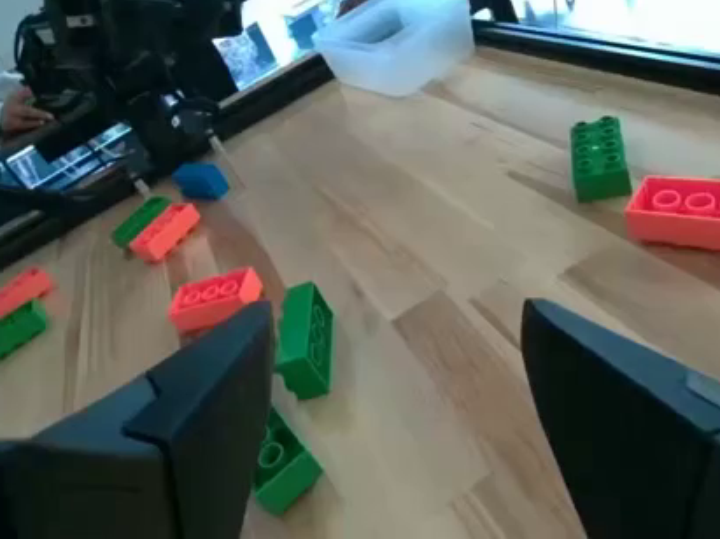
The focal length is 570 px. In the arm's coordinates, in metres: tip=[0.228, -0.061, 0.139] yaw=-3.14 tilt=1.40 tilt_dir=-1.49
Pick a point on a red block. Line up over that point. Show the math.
Red block: pixel (687, 212)
Going straight down, the gripper lands: below the picture
Error right in the picture ~ 0.119 m
Error up in the picture ~ 0.166 m
Picture right, in the arm's axes = (cos(yaw), sin(yaw)) = (cos(-3.14), sin(-3.14)) = (-1.000, -0.002)
Picture up, in the arm's axes = (-sin(yaw), cos(yaw)) = (0.002, -1.000)
Move = error right * picture right + error up * picture up = 0.119 * (-1.000, -0.002) + 0.166 * (0.002, -1.000) = (-0.119, -0.166) m
Goal = tip + move = (0.228, -0.061) + (-0.119, -0.166) = (0.109, -0.227) m
Distance to move = sqrt((-0.119)**2 + (-0.166)**2) = 0.204 m
Already lined up (within 0.02 m)? 0.204 >= 0.02, so no
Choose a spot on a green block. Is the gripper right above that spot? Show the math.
Green block: pixel (302, 364)
Going straight down, the gripper lands: below the picture
Error right in the picture ~ -0.095 m
Error up in the picture ~ 0.142 m
Picture right, in the arm's axes = (cos(yaw), sin(yaw)) = (cos(-3.14), sin(-3.14)) = (-1.000, -0.002)
Picture up, in the arm's axes = (-sin(yaw), cos(yaw)) = (0.002, -1.000)
Move = error right * picture right + error up * picture up = -0.095 * (-1.000, -0.002) + 0.142 * (0.002, -1.000) = (0.095, -0.142) m
Goal = tip + move = (0.228, -0.061) + (0.095, -0.142) = (0.323, -0.203) m
Distance to move = sqrt(0.095**2 + (-0.142)**2) = 0.171 m
Lined up (within 0.02 m)? 0.171 >= 0.02, so no
